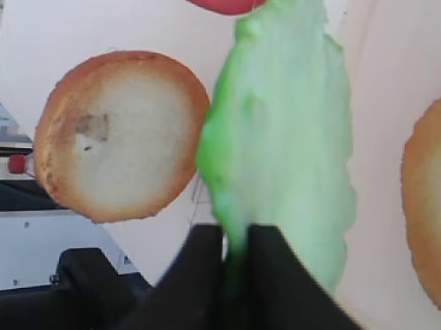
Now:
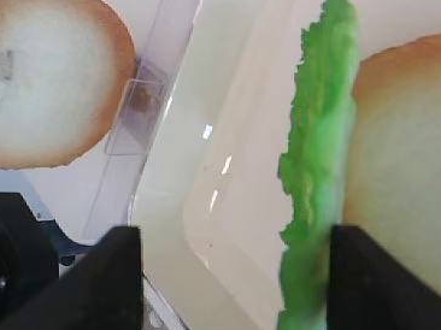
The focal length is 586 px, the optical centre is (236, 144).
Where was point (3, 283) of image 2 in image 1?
out of view
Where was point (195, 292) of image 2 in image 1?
hidden
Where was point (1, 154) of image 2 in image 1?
[99, 209]
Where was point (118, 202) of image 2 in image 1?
hidden
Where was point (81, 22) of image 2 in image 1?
[164, 84]
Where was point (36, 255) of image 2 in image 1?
[121, 306]
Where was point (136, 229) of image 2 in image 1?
on the gripper
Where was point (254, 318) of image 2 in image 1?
out of view
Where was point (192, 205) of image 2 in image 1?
hidden
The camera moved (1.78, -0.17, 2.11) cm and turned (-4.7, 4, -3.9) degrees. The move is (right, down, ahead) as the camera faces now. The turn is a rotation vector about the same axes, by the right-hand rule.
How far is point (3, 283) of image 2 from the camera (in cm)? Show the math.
Same point in image 1: out of view, so can't triangulate
Estimated depth: about 40.5 cm
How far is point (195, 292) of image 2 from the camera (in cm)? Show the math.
Same point in image 1: hidden, so can't triangulate
Estimated depth: about 25.9 cm
